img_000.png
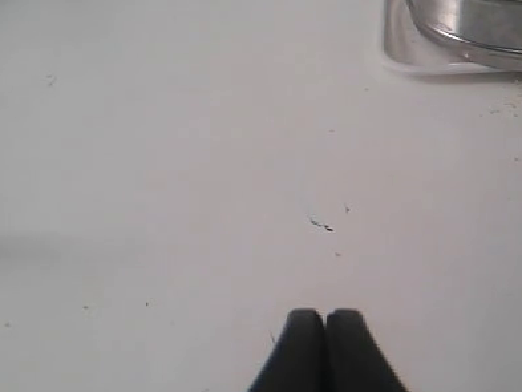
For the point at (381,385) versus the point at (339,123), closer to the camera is the point at (381,385).
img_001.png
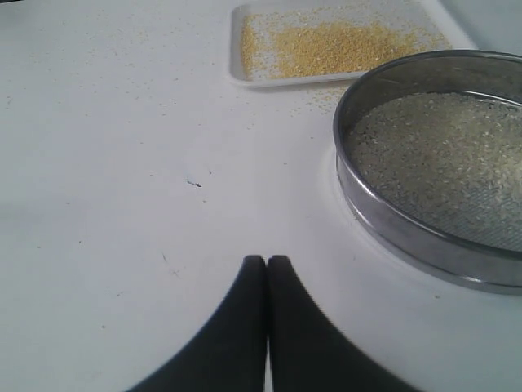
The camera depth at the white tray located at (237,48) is 46.3 cm.
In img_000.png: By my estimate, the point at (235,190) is 35.7 cm from the camera.
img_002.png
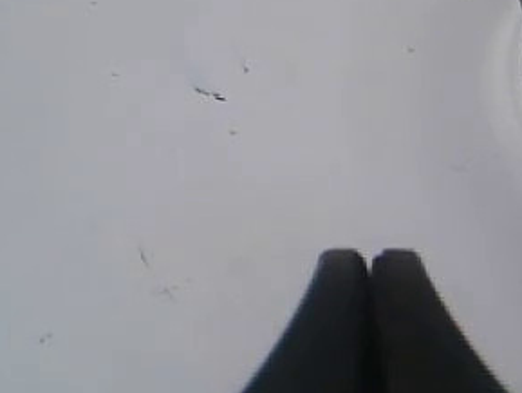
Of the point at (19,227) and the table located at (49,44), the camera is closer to the point at (19,227).
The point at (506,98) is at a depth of 29.7 cm.
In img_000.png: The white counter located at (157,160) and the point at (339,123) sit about 11.0 cm from each other.
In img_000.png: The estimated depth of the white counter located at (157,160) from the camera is 39.1 cm.
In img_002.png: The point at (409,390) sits 8.4 cm from the camera.
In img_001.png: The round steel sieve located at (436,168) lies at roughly 30.3 cm from the camera.
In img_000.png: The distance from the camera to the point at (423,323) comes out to 27.2 cm.
